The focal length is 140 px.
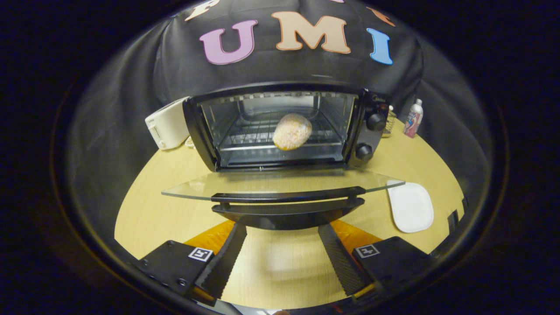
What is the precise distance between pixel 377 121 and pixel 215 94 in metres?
0.257

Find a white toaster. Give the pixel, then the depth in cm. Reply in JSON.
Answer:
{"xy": [168, 124], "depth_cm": 34.4}

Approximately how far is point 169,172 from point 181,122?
21.8 cm

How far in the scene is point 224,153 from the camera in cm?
27.8

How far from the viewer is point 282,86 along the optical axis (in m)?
0.166

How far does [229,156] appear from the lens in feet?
0.949

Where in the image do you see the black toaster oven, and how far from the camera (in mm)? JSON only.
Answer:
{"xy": [369, 131], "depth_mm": 218}

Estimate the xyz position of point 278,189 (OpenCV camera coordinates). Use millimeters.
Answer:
(-8, 58, 269)

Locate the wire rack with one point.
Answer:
[245, 138]

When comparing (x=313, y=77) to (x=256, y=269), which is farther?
(x=313, y=77)

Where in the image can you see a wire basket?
(389, 122)

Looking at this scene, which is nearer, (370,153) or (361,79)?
(370,153)

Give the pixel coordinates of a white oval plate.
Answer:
(410, 206)

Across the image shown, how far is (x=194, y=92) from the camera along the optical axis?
1.849 feet

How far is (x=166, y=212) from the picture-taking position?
0.218m

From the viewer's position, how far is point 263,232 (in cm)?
20.4

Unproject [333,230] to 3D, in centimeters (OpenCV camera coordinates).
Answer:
(4.4, 6.7, 10.7)

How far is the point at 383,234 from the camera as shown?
0.177 meters

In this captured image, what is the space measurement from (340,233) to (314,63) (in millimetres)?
707

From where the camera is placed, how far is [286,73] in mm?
531

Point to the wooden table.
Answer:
(148, 210)

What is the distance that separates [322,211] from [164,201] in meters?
0.346

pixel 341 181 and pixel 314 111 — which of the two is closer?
pixel 341 181
